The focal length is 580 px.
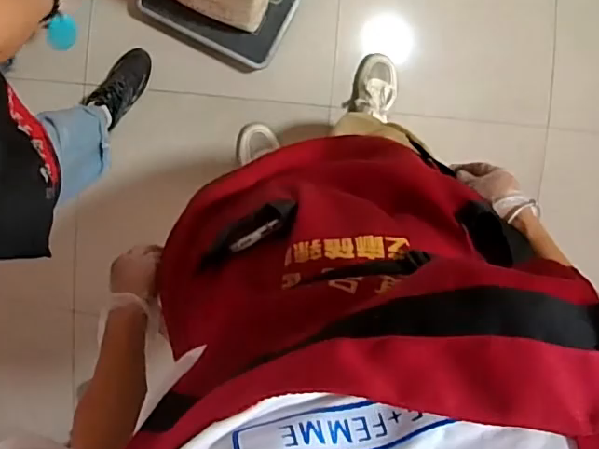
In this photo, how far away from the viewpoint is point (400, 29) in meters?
1.31

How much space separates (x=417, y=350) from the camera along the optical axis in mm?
225

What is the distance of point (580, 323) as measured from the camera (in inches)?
9.33

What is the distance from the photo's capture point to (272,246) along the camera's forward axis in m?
0.50

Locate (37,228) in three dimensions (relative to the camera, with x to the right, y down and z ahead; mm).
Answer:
(-373, 16, 767)

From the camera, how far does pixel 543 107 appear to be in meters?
1.41

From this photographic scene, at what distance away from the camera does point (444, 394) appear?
20.4 cm

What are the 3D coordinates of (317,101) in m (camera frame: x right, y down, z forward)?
(0.045, -0.289, 1.338)

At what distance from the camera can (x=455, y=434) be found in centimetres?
20.2

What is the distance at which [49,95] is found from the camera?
126.7 centimetres

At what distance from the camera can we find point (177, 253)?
22.75 inches
